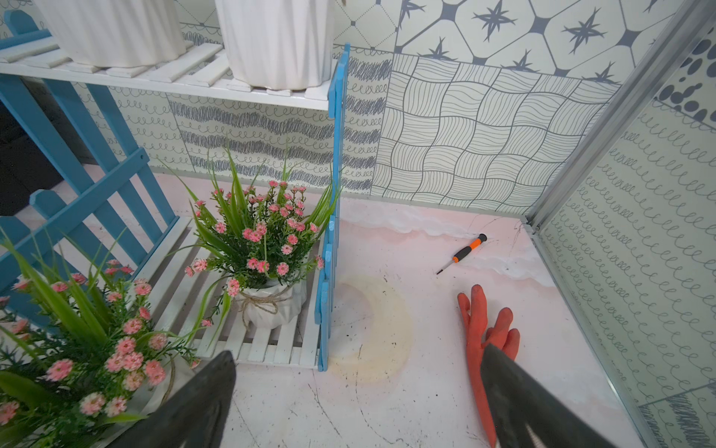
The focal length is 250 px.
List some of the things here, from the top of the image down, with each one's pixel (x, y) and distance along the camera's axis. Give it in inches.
- white ceramic pot: [100, 33], 7.3 in
- white ceramic pot: [277, 44], 7.2 in
- blue white wooden shelf: [201, 71], 8.5 in
- pink flower potted plant: [261, 245], 10.0 in
- white ceramic pot: [291, 299], 12.0 in
- red rubber glove: [474, 316], 13.9 in

